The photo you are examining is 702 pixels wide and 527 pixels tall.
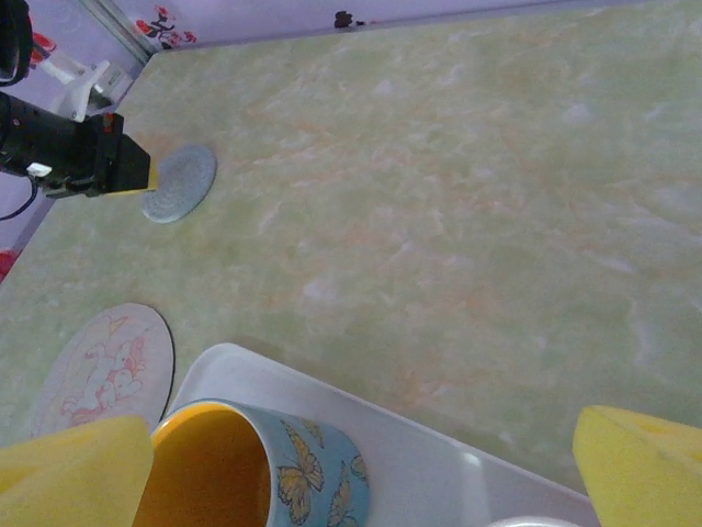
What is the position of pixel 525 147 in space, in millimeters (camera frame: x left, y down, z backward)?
(-134, -91, -332)

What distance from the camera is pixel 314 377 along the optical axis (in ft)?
1.05

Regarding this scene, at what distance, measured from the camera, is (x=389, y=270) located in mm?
335

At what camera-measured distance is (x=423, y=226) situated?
33.9 cm

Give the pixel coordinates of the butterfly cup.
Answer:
(264, 473)

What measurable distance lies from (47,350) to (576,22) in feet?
2.03

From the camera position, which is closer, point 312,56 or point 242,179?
point 242,179

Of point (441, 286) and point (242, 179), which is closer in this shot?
point (441, 286)

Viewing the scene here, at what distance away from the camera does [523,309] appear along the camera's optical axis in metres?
0.28

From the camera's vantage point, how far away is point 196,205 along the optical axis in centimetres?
46.7

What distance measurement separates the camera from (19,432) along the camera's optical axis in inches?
16.83

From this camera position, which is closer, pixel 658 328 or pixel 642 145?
pixel 658 328

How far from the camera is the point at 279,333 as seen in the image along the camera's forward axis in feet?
1.15

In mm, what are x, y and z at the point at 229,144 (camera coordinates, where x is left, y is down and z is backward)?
(143, -138, -491)

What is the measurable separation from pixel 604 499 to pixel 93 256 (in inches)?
22.02

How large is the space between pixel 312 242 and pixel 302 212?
1.45 inches

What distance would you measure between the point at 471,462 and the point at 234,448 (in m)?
0.14

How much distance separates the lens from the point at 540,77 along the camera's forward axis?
35.6 centimetres
